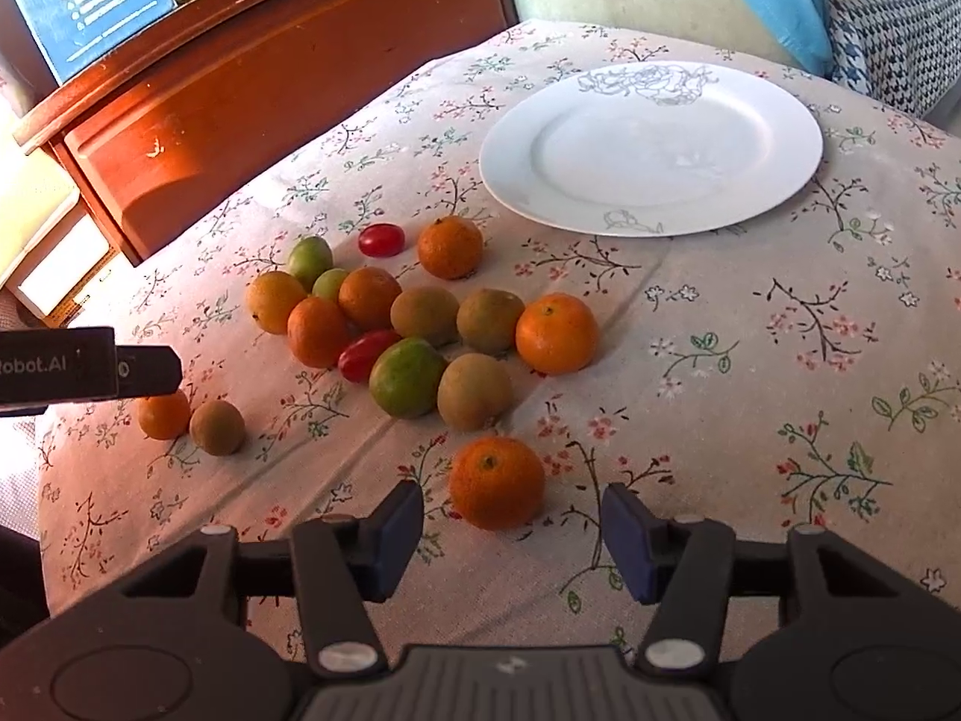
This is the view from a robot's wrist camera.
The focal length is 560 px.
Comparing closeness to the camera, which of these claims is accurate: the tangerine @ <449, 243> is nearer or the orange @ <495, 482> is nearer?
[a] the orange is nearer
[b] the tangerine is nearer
[a]
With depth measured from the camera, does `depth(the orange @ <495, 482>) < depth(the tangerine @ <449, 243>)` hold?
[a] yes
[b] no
[a]
